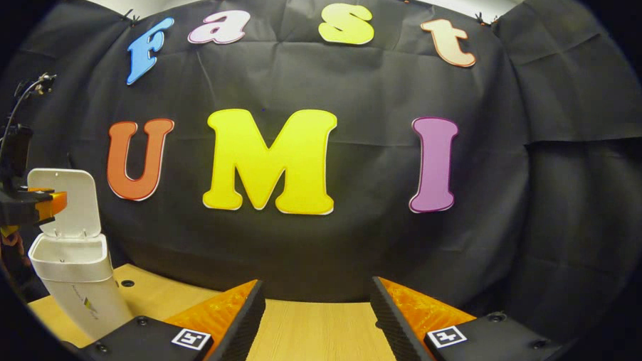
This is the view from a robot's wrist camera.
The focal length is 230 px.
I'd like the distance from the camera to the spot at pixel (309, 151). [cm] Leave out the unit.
57.5
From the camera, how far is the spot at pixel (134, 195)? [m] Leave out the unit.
0.553
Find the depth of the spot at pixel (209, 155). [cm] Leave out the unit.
57.9
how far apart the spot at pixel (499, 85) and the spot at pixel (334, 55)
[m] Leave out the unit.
0.677
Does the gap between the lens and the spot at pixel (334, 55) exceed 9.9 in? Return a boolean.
True
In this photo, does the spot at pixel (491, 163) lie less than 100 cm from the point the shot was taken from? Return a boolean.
True
